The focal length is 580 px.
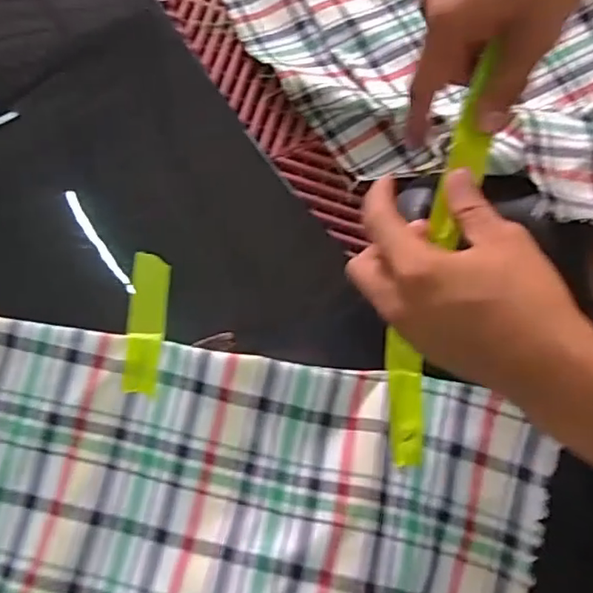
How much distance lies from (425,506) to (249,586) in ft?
0.406

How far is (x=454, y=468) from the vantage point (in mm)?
391

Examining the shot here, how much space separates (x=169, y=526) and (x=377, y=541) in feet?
0.432

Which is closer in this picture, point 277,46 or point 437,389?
point 437,389

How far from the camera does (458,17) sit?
32.3cm

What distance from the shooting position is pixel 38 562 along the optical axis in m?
0.337

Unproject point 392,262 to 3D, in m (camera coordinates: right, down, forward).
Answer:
(0.047, -0.017, 0.303)

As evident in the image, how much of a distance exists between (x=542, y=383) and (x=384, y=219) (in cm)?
11.1

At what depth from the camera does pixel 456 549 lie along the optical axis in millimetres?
385

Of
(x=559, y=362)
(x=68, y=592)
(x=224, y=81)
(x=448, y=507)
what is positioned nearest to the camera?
(x=559, y=362)

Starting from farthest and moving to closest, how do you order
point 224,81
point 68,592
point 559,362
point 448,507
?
point 224,81
point 448,507
point 68,592
point 559,362

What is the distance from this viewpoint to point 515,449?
40.1 cm

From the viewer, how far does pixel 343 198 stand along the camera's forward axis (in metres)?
0.524

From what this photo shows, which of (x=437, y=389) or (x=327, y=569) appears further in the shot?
(x=437, y=389)

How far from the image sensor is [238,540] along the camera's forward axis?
1.171 feet

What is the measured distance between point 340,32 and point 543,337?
38.6cm

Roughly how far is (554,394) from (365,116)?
32.9 cm

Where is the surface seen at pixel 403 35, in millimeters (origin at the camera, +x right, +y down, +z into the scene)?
(95, -240, 559)

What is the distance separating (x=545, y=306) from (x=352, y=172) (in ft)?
0.906

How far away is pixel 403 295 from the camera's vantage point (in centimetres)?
30.4

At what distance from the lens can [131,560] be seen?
34.9 centimetres

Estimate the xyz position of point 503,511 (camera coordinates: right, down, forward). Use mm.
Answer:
(132, 141, 392)

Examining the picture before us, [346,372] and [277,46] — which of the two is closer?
[346,372]
